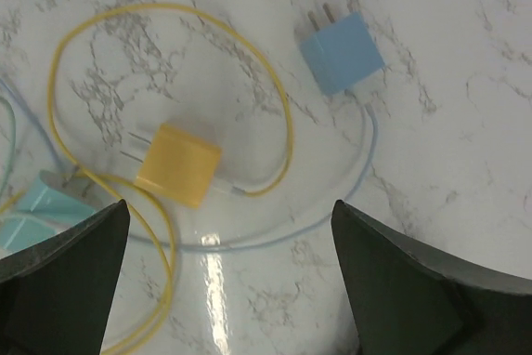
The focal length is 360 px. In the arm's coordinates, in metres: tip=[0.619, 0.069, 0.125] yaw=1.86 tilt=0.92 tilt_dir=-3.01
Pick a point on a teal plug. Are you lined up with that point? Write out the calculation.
Teal plug: pixel (35, 211)
Going straight down, the gripper lands at: (205, 199)
Error right in the image ≈ -0.096 m
Error up in the image ≈ -0.005 m
Image right, in the arm's axes = (cos(yaw), sin(yaw)) = (cos(1.86), sin(1.86)) = (-0.285, 0.958)
Image up, in the arm's axes = (-sin(yaw), cos(yaw)) = (-0.958, -0.285)
Move = error right × image right + error up × image up = -0.096 × (-0.285, 0.958) + (-0.005) × (-0.958, -0.285) = (0.032, -0.091) m
New position = tip + move = (0.619, 0.069) + (0.032, -0.091) = (0.651, -0.022) m
Distance to move = √(0.032² + (-0.091)²) = 0.096 m
Lined up (within 0.02 m)? 0.096 ≥ 0.02, so no
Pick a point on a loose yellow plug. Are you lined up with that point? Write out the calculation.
Loose yellow plug: pixel (180, 165)
Going straight down, the gripper lands at: (205, 199)
Error right in the image ≈ -0.015 m
Error up in the image ≈ 0.020 m
Image right, in the arm's axes = (cos(yaw), sin(yaw)) = (cos(1.86), sin(1.86)) = (-0.285, 0.958)
Image up, in the arm's axes = (-sin(yaw), cos(yaw)) = (-0.958, -0.285)
Move = error right × image right + error up × image up = -0.015 × (-0.285, 0.958) + 0.020 × (-0.958, -0.285) = (-0.015, -0.020) m
New position = tip + move = (0.619, 0.069) + (-0.015, -0.020) = (0.604, 0.049) m
Distance to move = √((-0.015)² + (-0.020)²) = 0.025 m
Lined up (within 0.02 m)? 0.025 ≥ 0.02, so no
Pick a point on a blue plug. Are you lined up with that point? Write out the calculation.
Blue plug: pixel (339, 50)
Going straight down, the gripper lands at: (205, 199)
Error right in the image ≈ 0.088 m
Error up in the image ≈ 0.097 m
Image right, in the arm's axes = (cos(yaw), sin(yaw)) = (cos(1.86), sin(1.86)) = (-0.285, 0.958)
Image up, in the arm's axes = (-sin(yaw), cos(yaw)) = (-0.958, -0.285)
Move = error right × image right + error up × image up = 0.088 × (-0.285, 0.958) + 0.097 × (-0.958, -0.285) = (-0.118, 0.057) m
New position = tip + move = (0.619, 0.069) + (-0.118, 0.057) = (0.501, 0.126) m
Distance to move = √((-0.118)² + 0.057²) = 0.131 m
Lined up (within 0.02 m)? 0.131 ≥ 0.02, so no
